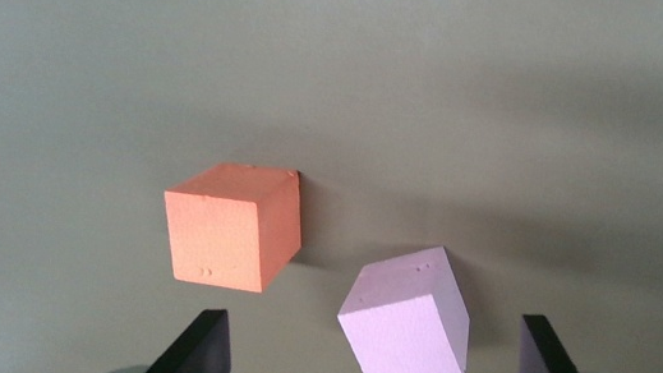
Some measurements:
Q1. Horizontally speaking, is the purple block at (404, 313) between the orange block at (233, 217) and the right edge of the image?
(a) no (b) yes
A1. b

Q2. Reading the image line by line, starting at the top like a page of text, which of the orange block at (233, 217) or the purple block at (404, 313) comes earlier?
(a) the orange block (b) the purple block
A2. a

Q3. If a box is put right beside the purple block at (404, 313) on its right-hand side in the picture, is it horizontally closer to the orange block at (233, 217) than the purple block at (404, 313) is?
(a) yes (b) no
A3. b

